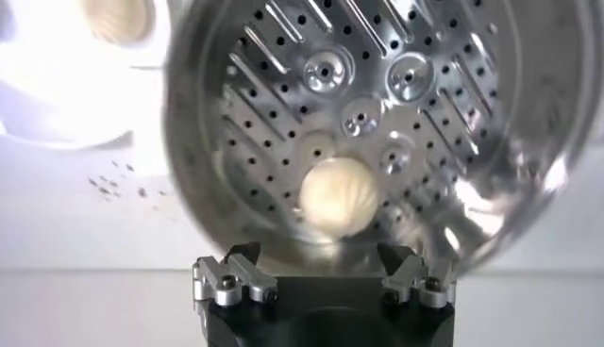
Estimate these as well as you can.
Between the surface at 526,26 and the surface at 422,236, the one more in the foreground is the surface at 526,26.
Between the surface at 29,289 and the surface at 421,57, the one more in the foreground is the surface at 421,57.
Between the surface at 279,229 and the surface at 327,44, the one more in the foreground is the surface at 327,44.
The distance from the surface at 29,289 to the surface at 279,229 is 482 millimeters.
The estimated depth of the surface at 309,207 from the camera is 282 millimeters.
A straight line from the surface at 422,236 to the surface at 421,57 would be 170 millimeters long.
Going straight from the surface at 327,44 to the surface at 526,26 covers 153 millimeters.
